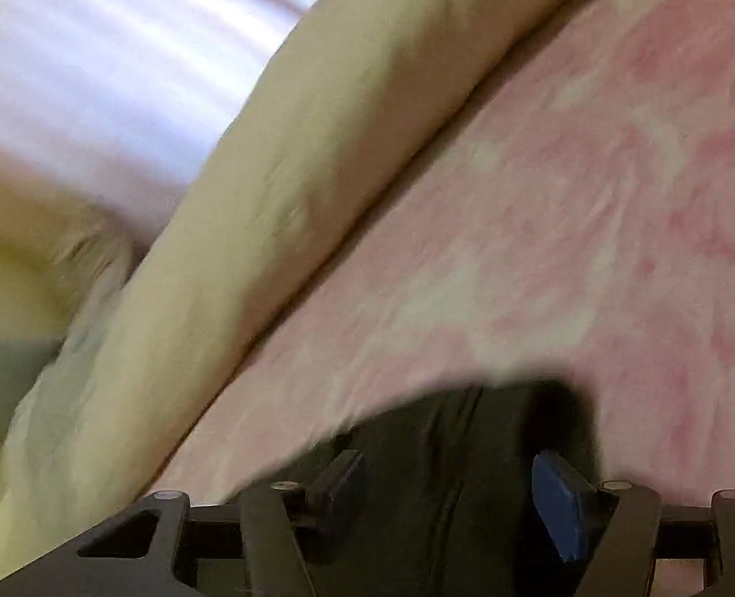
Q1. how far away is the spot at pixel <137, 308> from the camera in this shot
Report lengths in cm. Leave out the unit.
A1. 63

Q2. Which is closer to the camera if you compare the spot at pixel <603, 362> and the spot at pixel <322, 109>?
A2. spot at pixel <603, 362>

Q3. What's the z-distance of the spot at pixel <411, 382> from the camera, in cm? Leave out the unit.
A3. 27

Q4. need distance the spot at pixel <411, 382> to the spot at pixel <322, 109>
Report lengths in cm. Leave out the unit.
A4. 23

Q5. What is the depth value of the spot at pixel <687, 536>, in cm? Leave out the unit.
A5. 7

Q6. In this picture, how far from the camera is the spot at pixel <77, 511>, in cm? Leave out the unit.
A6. 79

